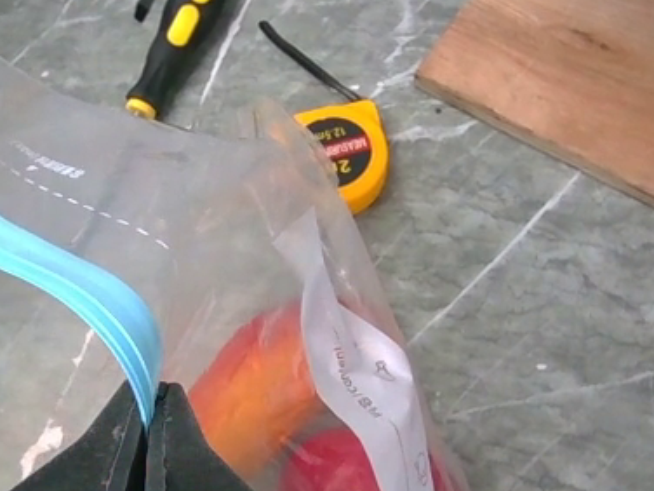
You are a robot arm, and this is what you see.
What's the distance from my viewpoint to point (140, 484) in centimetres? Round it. approximately 9 cm
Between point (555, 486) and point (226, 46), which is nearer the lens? point (555, 486)
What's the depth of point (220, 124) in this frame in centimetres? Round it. approximately 42 cm
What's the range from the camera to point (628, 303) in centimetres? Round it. approximately 38 cm
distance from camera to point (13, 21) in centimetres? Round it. approximately 46 cm
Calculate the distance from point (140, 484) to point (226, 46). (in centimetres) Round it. approximately 38 cm
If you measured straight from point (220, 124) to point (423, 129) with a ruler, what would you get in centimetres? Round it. approximately 11 cm
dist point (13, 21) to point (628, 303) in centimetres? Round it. approximately 38 cm
